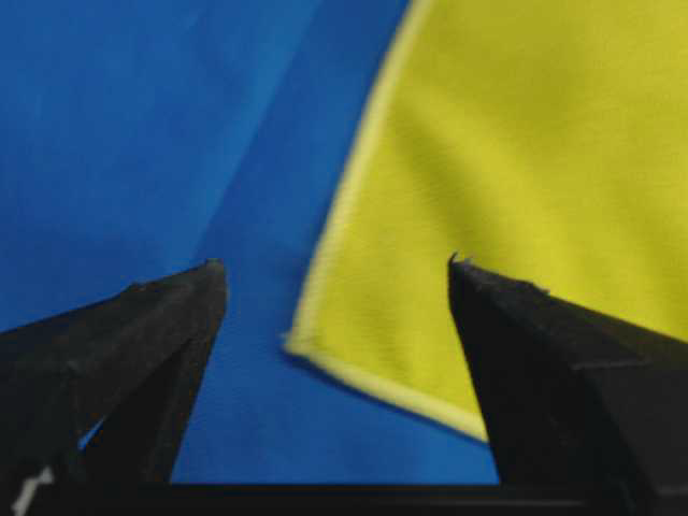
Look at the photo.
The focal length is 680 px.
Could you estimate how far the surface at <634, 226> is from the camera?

21.5 cm

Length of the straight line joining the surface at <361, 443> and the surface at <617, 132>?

13.4 cm

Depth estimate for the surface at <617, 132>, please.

22.9 cm

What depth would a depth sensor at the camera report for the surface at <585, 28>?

24.7 cm

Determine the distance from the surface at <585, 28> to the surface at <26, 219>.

20.4 cm

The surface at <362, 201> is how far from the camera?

22.1 cm

